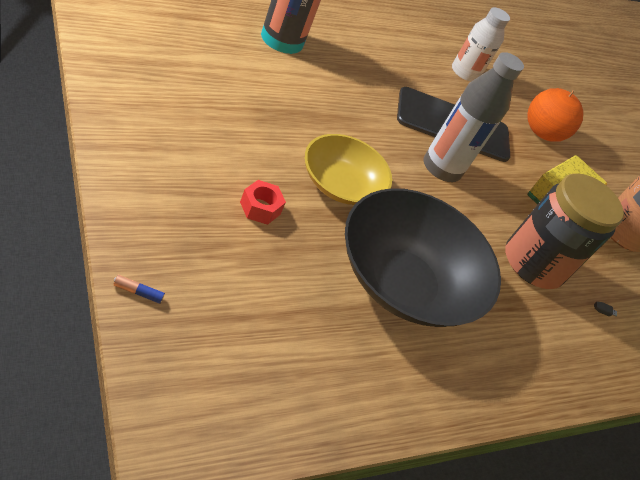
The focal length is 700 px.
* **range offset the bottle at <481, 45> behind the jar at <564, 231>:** 25.1 centimetres
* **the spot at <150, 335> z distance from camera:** 60.0 centimetres
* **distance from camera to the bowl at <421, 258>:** 75.8 centimetres
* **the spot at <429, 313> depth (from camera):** 71.1 centimetres
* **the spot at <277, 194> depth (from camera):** 72.4 centimetres
